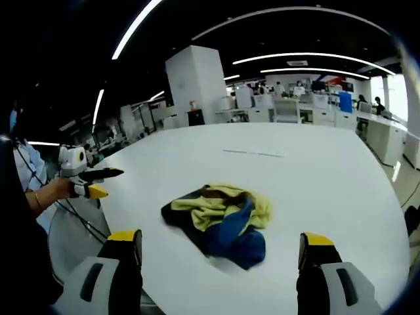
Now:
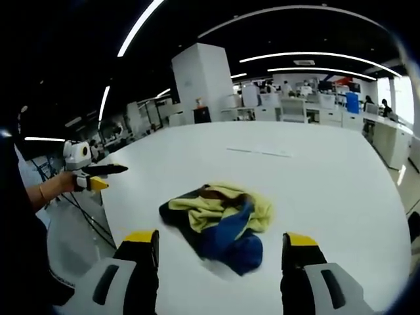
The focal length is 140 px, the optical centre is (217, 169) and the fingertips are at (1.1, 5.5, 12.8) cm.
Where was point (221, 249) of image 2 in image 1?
[225, 245]
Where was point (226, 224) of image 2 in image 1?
[228, 222]
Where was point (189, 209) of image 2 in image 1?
[192, 208]
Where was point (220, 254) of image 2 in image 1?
[225, 250]
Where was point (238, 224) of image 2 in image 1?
[240, 221]
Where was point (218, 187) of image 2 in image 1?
[219, 187]
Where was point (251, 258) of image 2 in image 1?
[254, 252]
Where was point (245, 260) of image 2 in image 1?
[249, 254]
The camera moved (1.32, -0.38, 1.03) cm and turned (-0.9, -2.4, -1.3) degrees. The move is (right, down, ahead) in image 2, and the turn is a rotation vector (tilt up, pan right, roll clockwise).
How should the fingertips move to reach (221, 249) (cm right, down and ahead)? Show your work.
In image 1: (225, 245)
Lens distortion: too large to triangulate
Depth by eye ≈ 18.2 cm
Right of the camera ≈ 0.6 cm
Down from the camera ≈ 11.8 cm
Offset = (right, down, depth) - fingertips = (0.6, 11.8, 18.2) - (1.1, 5.5, 12.8) = (-0.5, 6.3, 5.4) cm
Between the fingers? no
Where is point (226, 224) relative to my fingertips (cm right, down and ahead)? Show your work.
In image 1: (228, 222)
Lens distortion: small
With the camera's turn undone = (228, 222) rotated by (0.9, 2.4, 1.3) degrees = (233, 220)
Disparity in x = 233 - 226 = 7 px, too small to triangulate
Depth by eye ≈ 20.5 cm
Right of the camera ≈ 1.3 cm
Down from the camera ≈ 8.7 cm
Offset = (right, down, depth) - fingertips = (1.3, 8.7, 20.5) - (1.1, 5.5, 12.8) = (0.2, 3.2, 7.7) cm
Between the fingers? no
